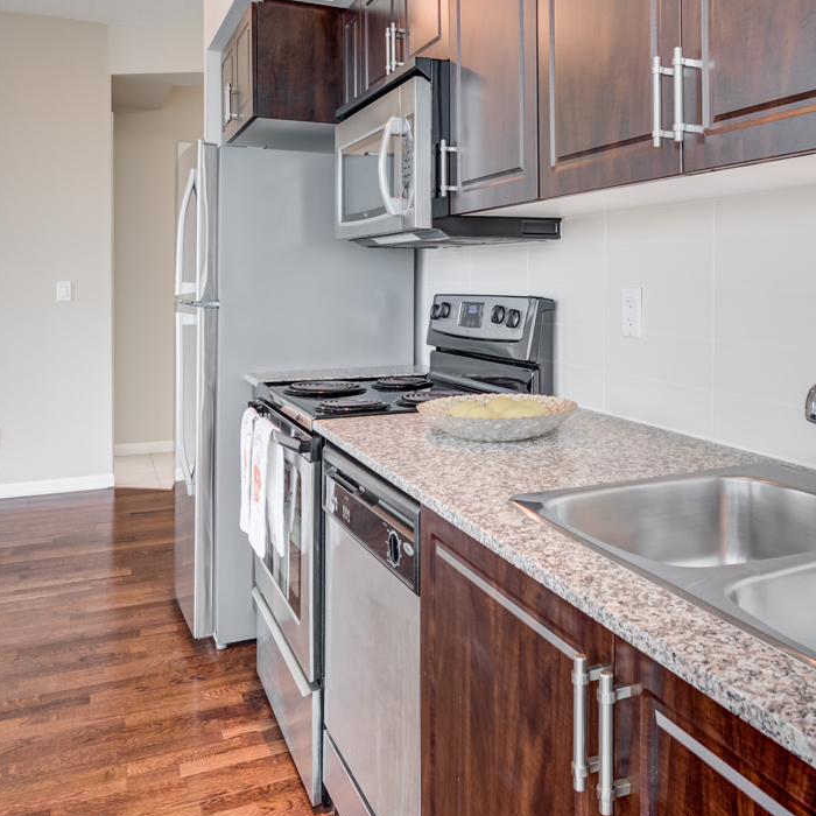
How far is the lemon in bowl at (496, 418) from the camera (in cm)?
177.0
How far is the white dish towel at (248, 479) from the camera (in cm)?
248.2
